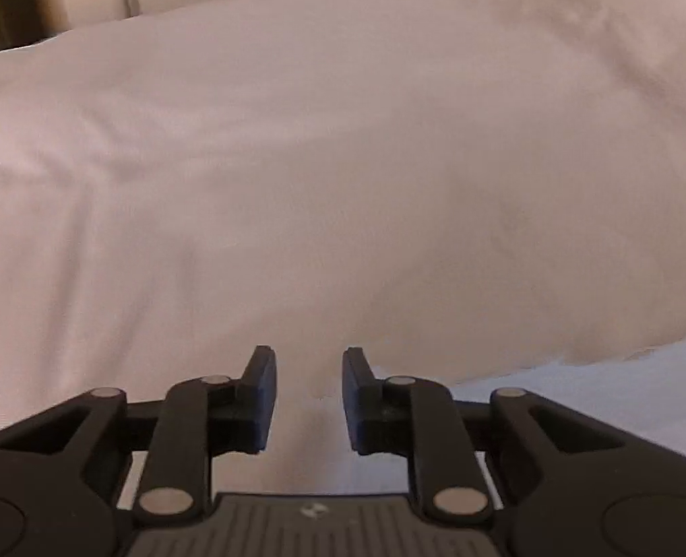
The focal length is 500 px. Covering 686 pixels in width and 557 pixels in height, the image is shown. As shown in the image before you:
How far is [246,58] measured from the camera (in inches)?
20.92

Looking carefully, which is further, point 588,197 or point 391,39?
point 391,39

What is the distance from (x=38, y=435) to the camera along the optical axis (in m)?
0.077

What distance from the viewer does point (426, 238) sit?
29.6 centimetres

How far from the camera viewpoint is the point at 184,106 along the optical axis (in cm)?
44.3

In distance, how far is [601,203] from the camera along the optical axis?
316mm

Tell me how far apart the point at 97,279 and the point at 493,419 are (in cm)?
25.2

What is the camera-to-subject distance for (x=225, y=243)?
297 mm

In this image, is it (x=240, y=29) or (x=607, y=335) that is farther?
(x=240, y=29)

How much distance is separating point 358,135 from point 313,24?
13.26 inches

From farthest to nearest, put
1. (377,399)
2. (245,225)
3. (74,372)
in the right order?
(245,225) > (74,372) > (377,399)

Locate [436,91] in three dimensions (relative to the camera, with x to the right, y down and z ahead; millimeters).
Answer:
(90, -177, 453)

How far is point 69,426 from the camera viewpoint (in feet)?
0.273

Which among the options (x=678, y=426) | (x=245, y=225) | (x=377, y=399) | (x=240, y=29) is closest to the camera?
(x=377, y=399)

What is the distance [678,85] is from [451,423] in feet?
1.768

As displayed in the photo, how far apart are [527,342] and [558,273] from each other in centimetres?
5.8

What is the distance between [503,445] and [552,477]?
0.020 meters

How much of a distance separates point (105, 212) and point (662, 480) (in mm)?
351

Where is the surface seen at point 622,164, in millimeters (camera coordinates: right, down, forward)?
(224, -88, 353)

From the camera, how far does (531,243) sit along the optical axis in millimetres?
290

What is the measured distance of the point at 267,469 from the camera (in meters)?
0.182

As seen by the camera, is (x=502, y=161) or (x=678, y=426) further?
(x=502, y=161)

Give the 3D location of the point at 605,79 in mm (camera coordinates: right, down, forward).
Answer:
(291, -213, 471)
